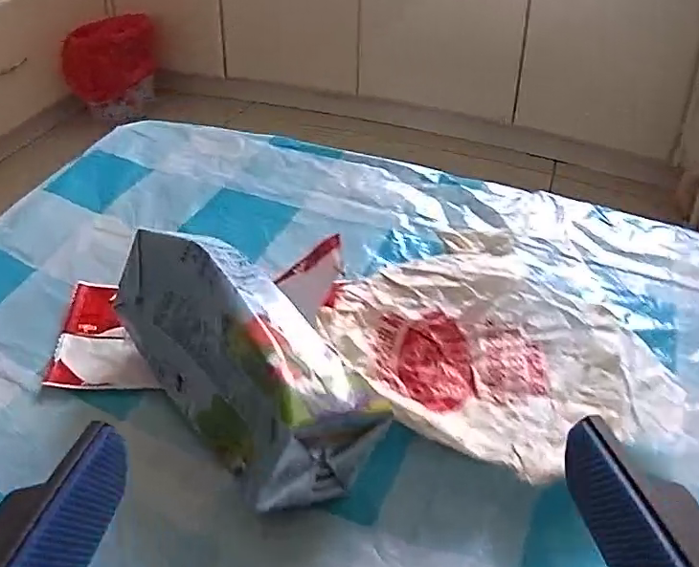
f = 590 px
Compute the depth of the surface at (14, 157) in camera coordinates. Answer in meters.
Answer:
1.275 m.
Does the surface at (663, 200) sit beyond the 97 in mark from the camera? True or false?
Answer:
False.
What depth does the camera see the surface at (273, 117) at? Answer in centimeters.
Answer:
139.7 cm.
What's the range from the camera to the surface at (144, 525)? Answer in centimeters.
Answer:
19.0 cm.
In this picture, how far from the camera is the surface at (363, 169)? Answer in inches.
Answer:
14.7 in.
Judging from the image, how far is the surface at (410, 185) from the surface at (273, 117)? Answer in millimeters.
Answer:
1115 mm.
